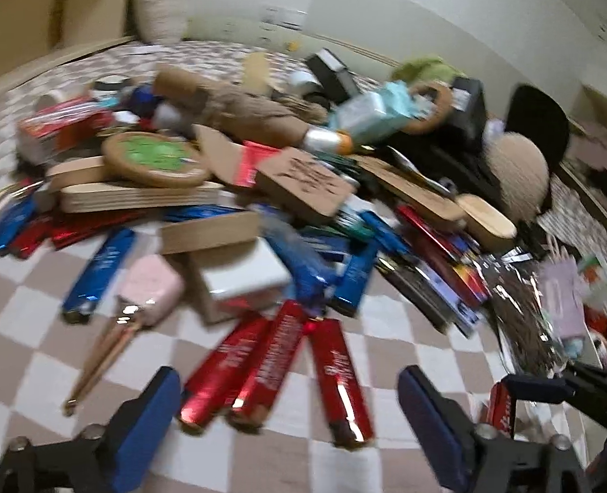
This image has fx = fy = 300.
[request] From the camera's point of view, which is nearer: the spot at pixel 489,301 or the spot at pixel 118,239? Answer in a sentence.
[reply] The spot at pixel 118,239 is nearer the lens.
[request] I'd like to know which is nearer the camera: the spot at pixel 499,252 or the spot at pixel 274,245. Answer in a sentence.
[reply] That would be the spot at pixel 274,245.
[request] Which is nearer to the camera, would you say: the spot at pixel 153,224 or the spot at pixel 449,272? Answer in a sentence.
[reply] It looks like the spot at pixel 153,224 is nearer.
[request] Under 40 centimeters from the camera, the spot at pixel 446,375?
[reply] Yes.
